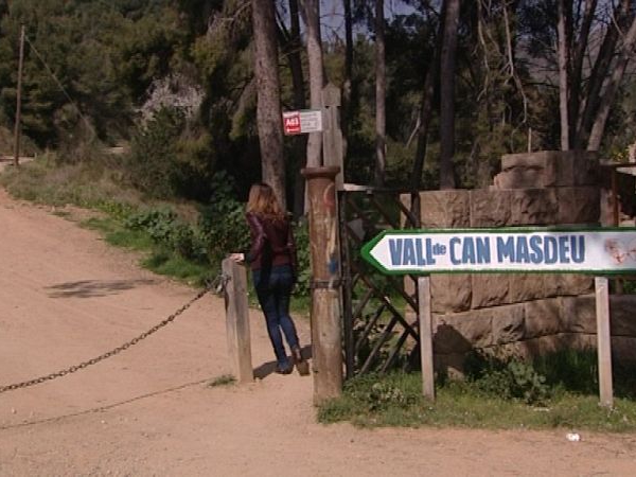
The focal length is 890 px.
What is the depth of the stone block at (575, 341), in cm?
825.8
